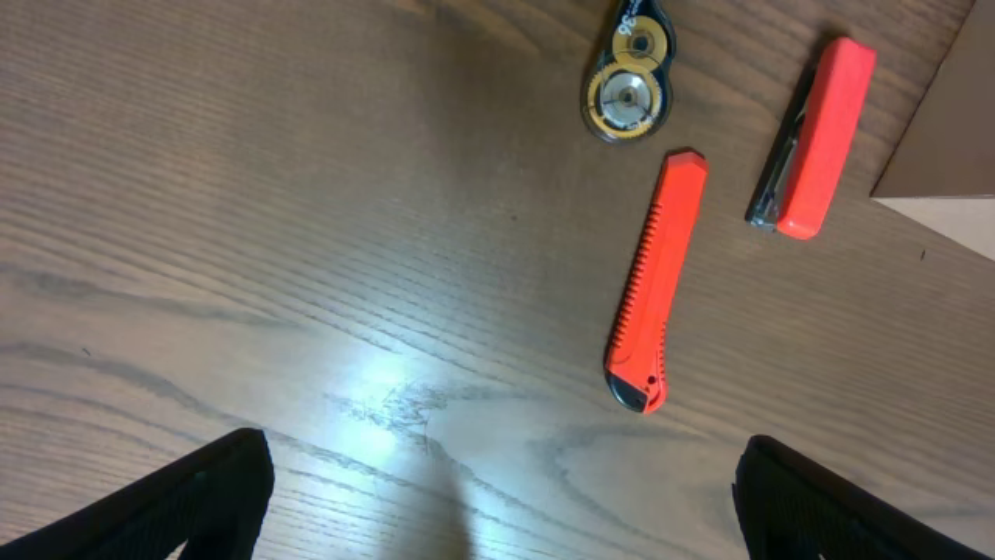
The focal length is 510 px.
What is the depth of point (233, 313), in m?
0.28
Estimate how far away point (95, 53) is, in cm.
25.7
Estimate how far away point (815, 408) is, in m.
0.31
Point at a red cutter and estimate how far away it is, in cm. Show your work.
Pixel: (633, 364)
Edge pixels: (630, 408), (677, 154)
Apparent span = √((677 - 630)² + (408 - 154)²) = 258 px
True span ≈ 14.4 cm
Depth = focal length × true span / apparent span = 510 × 14.4 / 258 = 28.5 cm
